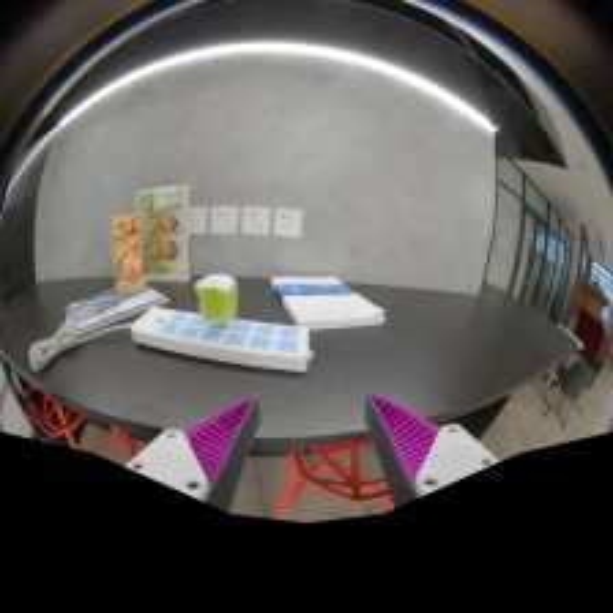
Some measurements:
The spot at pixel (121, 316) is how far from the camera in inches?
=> 17.2 inches
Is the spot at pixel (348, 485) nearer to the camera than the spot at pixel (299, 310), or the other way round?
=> The spot at pixel (299, 310)
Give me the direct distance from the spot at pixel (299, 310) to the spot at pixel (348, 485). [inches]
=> 25.6 inches
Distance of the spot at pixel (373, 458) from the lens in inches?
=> 43.5 inches
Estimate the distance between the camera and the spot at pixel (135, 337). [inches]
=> 14.0 inches
